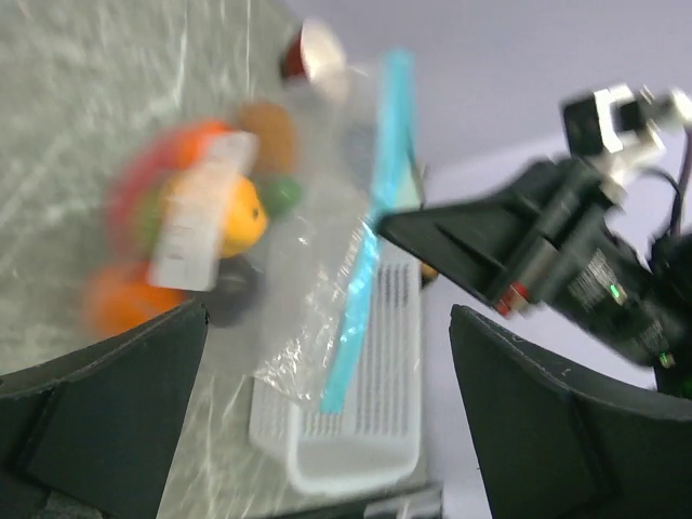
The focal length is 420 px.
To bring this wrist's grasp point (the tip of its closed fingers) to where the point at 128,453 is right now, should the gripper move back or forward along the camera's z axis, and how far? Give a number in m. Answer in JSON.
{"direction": "back", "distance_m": 0.052}

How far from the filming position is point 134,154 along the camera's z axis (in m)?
0.43

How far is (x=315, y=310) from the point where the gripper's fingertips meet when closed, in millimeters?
94

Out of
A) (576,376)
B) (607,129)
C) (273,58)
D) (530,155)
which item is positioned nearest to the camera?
(576,376)

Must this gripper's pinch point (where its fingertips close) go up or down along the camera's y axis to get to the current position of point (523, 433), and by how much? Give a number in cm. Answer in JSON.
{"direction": "down", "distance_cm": 1.8}

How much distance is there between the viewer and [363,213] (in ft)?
0.82

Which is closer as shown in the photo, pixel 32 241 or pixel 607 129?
pixel 607 129

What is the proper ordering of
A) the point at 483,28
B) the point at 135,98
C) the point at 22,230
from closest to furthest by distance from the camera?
the point at 22,230 → the point at 135,98 → the point at 483,28

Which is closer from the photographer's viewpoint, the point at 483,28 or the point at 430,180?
the point at 483,28

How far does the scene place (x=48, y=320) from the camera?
0.34 m

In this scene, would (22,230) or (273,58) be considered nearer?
(22,230)

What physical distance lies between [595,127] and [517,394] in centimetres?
23.9

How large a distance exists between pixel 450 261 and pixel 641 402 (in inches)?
7.35

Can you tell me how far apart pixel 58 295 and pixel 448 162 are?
877 mm

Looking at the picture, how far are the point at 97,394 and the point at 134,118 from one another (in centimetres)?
42.3

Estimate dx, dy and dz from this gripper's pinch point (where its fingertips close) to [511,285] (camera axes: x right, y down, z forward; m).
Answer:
(0.101, -0.004, 0.090)

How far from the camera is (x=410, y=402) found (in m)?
0.60

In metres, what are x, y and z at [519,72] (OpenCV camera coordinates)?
(0.316, -0.341, 0.756)

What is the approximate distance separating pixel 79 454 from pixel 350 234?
18.5cm

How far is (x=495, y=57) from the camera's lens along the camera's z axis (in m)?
0.73

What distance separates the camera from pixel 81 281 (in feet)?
1.20

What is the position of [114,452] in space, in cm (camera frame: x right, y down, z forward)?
(-5.0, 4.1, 9.1)

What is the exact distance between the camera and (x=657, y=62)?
703 mm

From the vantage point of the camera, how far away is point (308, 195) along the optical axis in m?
0.24

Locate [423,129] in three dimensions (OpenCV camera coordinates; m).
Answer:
(0.173, -0.291, 0.925)

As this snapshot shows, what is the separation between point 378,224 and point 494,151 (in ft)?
2.69

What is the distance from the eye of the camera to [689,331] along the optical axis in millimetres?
251
